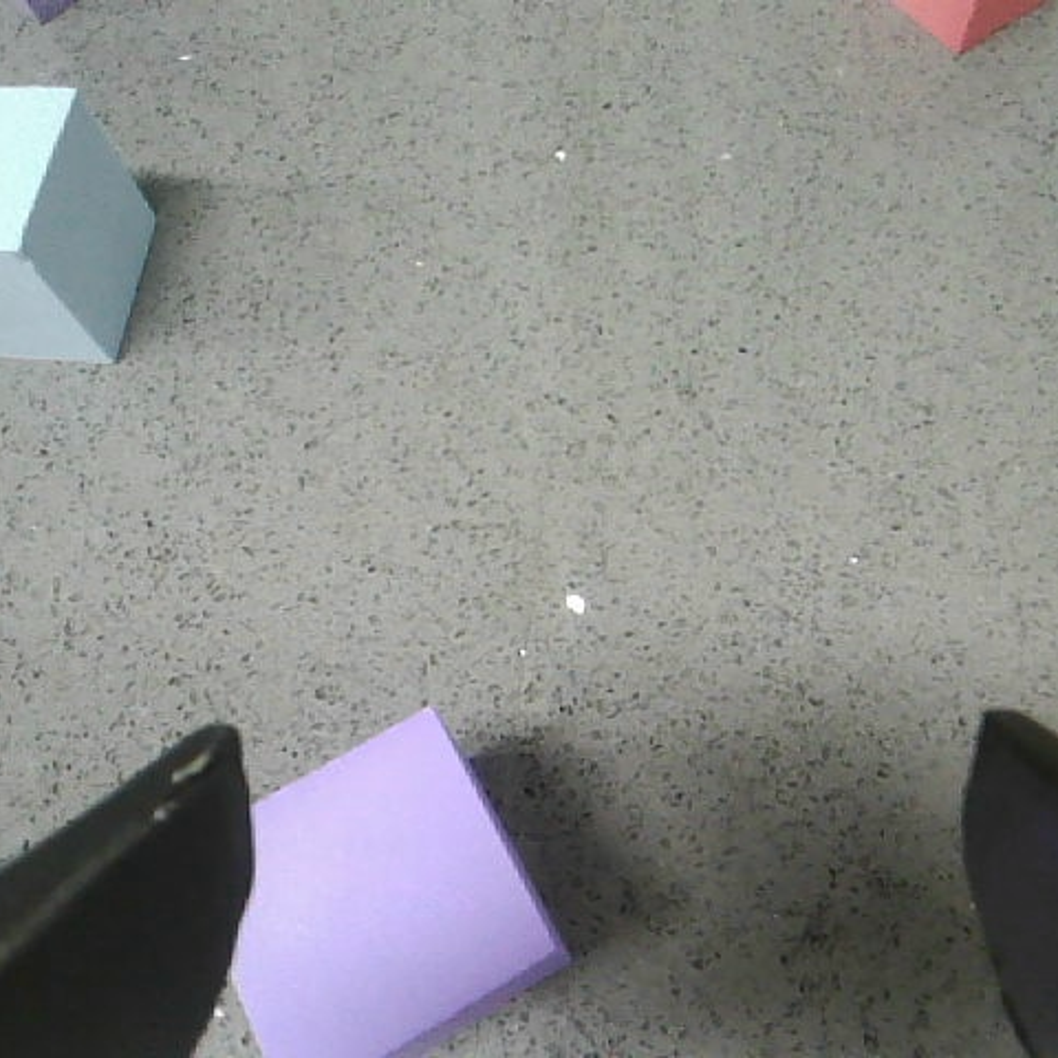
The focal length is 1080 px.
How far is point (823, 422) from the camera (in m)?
0.34
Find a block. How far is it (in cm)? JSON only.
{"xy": [29, 219], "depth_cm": 30.5}
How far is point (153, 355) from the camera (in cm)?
35.7
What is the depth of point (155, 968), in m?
0.09
